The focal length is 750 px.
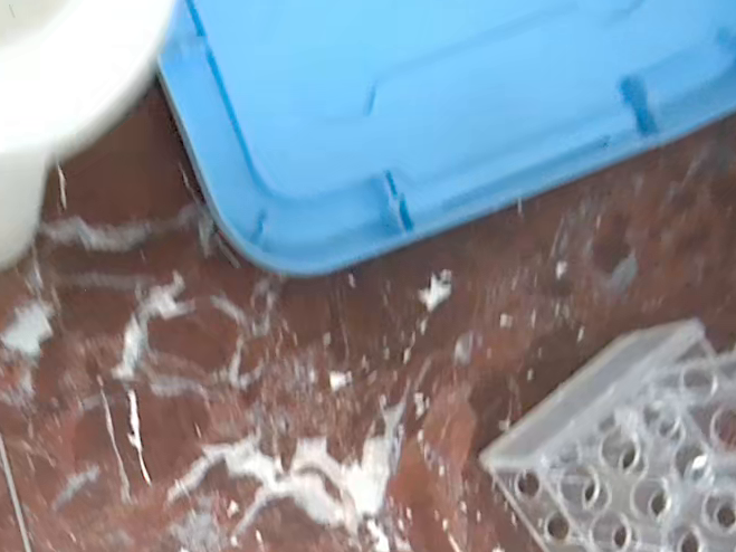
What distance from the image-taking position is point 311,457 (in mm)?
288

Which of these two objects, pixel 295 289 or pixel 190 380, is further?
pixel 295 289

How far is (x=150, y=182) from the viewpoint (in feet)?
0.936

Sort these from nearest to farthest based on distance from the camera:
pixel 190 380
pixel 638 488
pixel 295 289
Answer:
1. pixel 190 380
2. pixel 295 289
3. pixel 638 488

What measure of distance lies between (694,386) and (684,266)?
6.0cm

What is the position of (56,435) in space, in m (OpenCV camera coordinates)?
(-0.110, 0.052, 0.253)

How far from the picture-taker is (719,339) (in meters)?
0.364

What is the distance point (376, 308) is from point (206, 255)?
6.9 cm

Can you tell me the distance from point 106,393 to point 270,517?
76 millimetres

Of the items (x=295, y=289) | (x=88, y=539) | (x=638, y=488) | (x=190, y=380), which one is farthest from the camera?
(x=638, y=488)

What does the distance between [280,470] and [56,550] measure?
0.089m

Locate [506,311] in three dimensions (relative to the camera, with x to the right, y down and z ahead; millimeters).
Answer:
(49, 15, 330)

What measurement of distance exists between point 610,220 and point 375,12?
12.0 cm

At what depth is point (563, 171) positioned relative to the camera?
0.338m

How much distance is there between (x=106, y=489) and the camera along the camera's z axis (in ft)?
0.839

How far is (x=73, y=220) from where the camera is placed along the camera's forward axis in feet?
0.888

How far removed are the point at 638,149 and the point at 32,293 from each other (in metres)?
0.233

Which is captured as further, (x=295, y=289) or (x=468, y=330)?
(x=468, y=330)

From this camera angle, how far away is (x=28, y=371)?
0.253m

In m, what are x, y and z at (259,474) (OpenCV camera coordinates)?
(-0.039, 0.068, 0.279)

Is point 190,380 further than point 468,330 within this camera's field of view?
No

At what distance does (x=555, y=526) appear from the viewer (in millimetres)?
319

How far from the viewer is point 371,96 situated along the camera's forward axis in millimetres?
320
